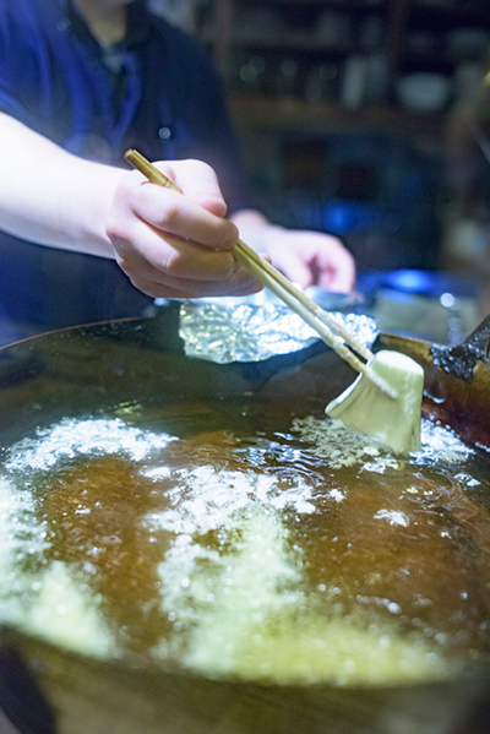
<question>Longest visible extent of the white bowl on shelf near (424, 91) in cm?</question>
<answer>13.5 centimeters</answer>
<question>Ignore everything else; how wide is the piece of food near (382, 406) in cm?</question>
<answer>7.1 centimeters</answer>
<question>Depth-wise, the white bowl on shelf near (424, 91) or the piece of food near (382, 406): which comes first?</question>
<answer>The piece of food</answer>
<question>How far off is the pair of chopsticks near (287, 292) from whoever took this picture in cm?</question>
<answer>62.0 centimeters</answer>
